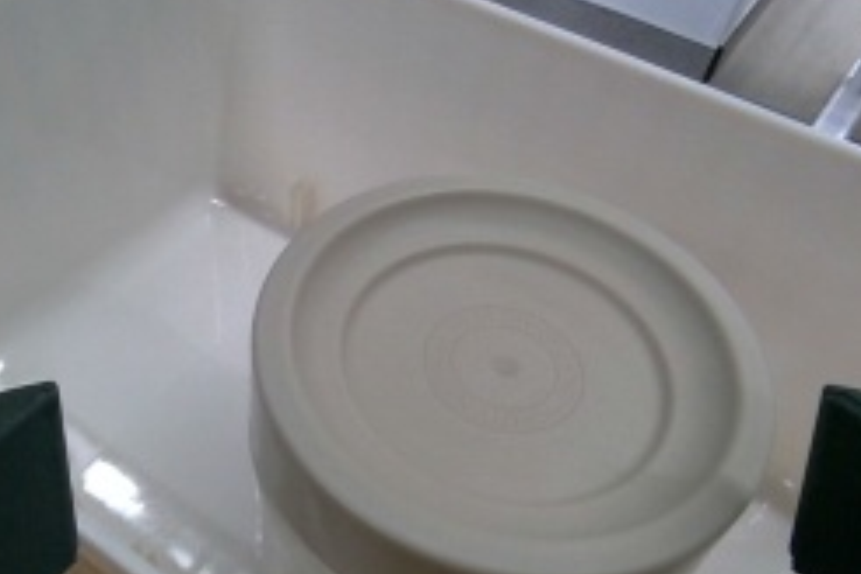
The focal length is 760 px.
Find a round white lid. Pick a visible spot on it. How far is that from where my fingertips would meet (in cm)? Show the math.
Where the fingertips would meet: pixel (422, 411), depth: about 11.2 cm
Round white lid: pixel (509, 449), depth: about 10.8 cm
Forward = object depth - fingertip depth = 10.8 - 11.2 = -0.4 cm
Right of the fingertips: about 1.2 cm
Down from the fingertips: about 0.5 cm
Total distance = sqrt(forward^2 + right^2 + down^2) = sqrt((-0.4)^2 + 1.2^2 + 0.5^2) = 1.4 cm
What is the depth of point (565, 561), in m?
0.092
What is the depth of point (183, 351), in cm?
22.2
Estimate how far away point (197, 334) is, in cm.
22.6
